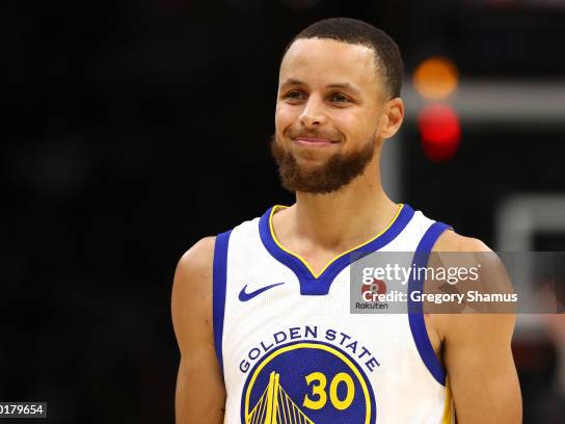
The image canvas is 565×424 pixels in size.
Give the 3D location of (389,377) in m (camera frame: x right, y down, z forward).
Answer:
(0.32, 0.50, 6.61)

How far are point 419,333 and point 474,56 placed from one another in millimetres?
14548

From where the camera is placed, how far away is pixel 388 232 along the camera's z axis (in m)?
7.03

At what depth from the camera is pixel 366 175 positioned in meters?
7.05

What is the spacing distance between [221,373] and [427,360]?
78 centimetres

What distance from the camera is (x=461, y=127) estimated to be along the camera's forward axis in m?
22.2

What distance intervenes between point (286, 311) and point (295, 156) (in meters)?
0.48

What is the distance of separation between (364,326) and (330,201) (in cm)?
53

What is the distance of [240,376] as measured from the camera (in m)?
6.83

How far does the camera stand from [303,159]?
22.4ft

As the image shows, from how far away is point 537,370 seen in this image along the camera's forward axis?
19.5 metres

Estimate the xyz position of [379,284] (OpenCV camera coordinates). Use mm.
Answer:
(301, 224, 6815)

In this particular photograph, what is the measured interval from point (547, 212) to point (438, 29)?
267cm

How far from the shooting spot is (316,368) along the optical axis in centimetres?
668

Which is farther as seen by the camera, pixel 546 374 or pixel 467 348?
pixel 546 374

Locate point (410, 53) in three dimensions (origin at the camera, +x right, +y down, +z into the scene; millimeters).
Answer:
(1235, -1525, 21182)

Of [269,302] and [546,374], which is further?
[546,374]

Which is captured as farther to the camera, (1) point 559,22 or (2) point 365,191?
(1) point 559,22

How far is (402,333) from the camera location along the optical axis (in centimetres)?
667

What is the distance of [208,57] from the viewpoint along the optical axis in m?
24.1

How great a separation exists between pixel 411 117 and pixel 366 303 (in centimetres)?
1536
